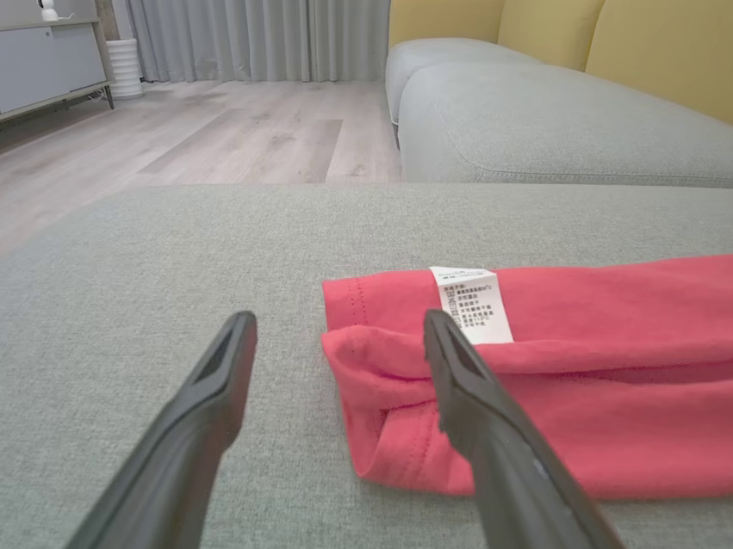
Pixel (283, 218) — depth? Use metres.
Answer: 0.342
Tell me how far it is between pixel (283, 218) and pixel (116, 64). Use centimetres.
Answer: 306.5
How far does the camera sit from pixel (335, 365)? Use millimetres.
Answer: 157
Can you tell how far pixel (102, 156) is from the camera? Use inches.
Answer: 66.7
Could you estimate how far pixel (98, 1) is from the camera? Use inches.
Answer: 99.6
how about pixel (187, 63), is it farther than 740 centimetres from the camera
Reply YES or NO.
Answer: NO.
